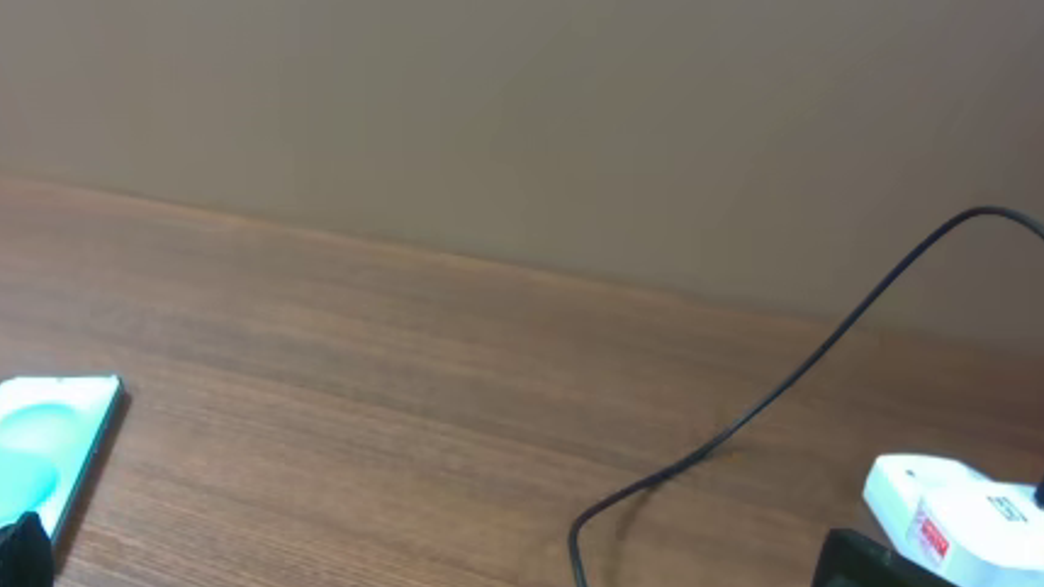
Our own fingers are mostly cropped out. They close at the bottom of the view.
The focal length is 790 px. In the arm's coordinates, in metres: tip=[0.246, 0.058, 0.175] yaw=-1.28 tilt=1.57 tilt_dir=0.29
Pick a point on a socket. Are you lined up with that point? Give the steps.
Socket: pixel (1001, 529)
Spot straight below the gripper: below the image
Gap right in the image: about 0.227 m
Gap up in the image: about 0.164 m
Image right, in the arm's axes = (cos(yaw), sin(yaw)) = (cos(-1.28), sin(-1.28)) = (0.287, -0.958)
Image up, in the arm's axes = (-sin(yaw), cos(yaw)) = (0.958, 0.287)
Move = gap right * image right + gap up * image up = 0.227 * (0.287, -0.958) + 0.164 * (0.958, 0.287) = (0.222, -0.170) m
New position = tip + move = (0.246, 0.058) + (0.222, -0.170) = (0.468, -0.112) m
Distance to move = sqrt(0.222^2 + (-0.170)^2) = 0.280 m
Lined up (within 0.02 m)? 0.280 >= 0.02, so no
